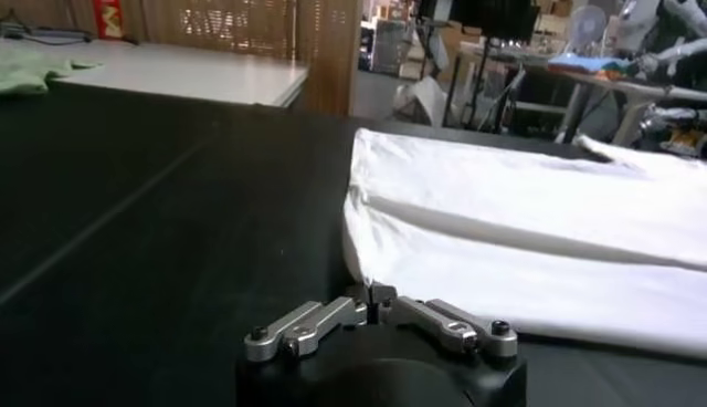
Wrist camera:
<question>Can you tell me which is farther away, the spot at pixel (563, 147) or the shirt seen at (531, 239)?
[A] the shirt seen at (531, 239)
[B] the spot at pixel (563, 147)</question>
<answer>[B] the spot at pixel (563, 147)</answer>
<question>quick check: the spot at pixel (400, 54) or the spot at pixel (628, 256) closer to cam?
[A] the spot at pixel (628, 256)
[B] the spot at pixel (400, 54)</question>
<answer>[A] the spot at pixel (628, 256)</answer>
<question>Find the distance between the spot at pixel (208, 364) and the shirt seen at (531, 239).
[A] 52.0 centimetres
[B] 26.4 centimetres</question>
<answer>[B] 26.4 centimetres</answer>
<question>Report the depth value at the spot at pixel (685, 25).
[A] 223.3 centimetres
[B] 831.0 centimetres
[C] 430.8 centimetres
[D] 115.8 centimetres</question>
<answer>[A] 223.3 centimetres</answer>
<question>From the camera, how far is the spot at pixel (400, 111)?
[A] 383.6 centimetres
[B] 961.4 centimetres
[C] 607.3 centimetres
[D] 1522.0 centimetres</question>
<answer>[A] 383.6 centimetres</answer>
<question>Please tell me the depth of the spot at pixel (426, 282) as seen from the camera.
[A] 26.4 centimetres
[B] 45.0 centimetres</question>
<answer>[A] 26.4 centimetres</answer>
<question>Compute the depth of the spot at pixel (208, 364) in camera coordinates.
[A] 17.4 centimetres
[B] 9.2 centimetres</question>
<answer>[A] 17.4 centimetres</answer>
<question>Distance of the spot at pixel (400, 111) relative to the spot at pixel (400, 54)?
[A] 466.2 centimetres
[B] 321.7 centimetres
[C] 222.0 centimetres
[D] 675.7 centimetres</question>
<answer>[C] 222.0 centimetres</answer>
